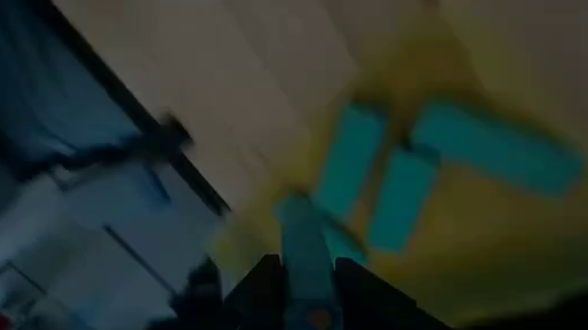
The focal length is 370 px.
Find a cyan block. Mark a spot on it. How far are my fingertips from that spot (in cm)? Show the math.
Where the fingertips would meet: at (308, 268), depth ≈ 10.9 cm
Cyan block: at (477, 139), depth ≈ 18.1 cm
Ahead = object depth − fingertip depth = 18.1 − 10.9 = 7.2 cm
Right of the fingertips ≈ 9.1 cm
Down from the fingertips ≈ -5.1 cm
Distance = √(ahead² + right² + down²) = √(7.2² + 9.1² + (-5.1)²) = 12.7 cm
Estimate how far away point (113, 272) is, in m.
2.496
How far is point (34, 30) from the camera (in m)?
0.403
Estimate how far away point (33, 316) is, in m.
2.966
